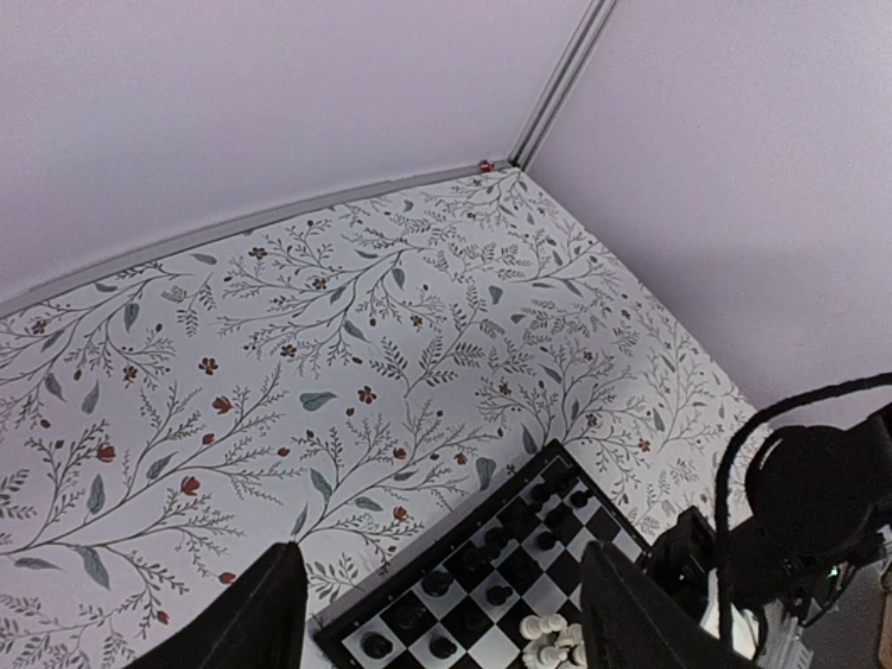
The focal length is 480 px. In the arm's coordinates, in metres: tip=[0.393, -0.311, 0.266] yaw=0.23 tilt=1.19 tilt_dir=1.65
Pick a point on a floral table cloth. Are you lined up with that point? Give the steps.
Floral table cloth: pixel (321, 377)
Going straight down, the gripper lands at: (312, 630)
Error right in the picture ≈ -0.019 m
Error up in the picture ≈ 0.213 m
Picture right, in the arm's axes = (cos(yaw), sin(yaw)) = (cos(0.23), sin(0.23)) = (0.974, 0.228)
Picture up, in the arm's axes = (-sin(yaw), cos(yaw)) = (-0.228, 0.974)
Move = error right × picture right + error up × picture up = -0.019 × (0.974, 0.228) + 0.213 × (-0.228, 0.974) = (-0.067, 0.203) m
Goal = tip + move = (0.393, -0.311) + (-0.067, 0.203) = (0.326, -0.108) m
Distance to move = √((-0.067)² + 0.203²) = 0.214 m
Lined up (within 0.02 m)? 0.214 ≥ 0.02, so no
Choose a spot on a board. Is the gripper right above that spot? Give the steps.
Board: pixel (540, 577)
Going straight down, the gripper lands at: (312, 630)
Error right in the picture ≈ 0.173 m
Error up in the picture ≈ 0.049 m
Picture right, in the arm's axes = (cos(yaw), sin(yaw)) = (cos(0.23), sin(0.23)) = (0.974, 0.228)
Picture up, in the arm's axes = (-sin(yaw), cos(yaw)) = (-0.228, 0.974)
Move = error right × picture right + error up × picture up = 0.173 × (0.974, 0.228) + 0.049 × (-0.228, 0.974) = (0.157, 0.087) m
Goal = tip + move = (0.393, -0.311) + (0.157, 0.087) = (0.550, -0.224) m
Distance to move = √(0.157² + 0.087²) = 0.179 m
Lined up (within 0.02 m)? 0.179 ≥ 0.02, so no
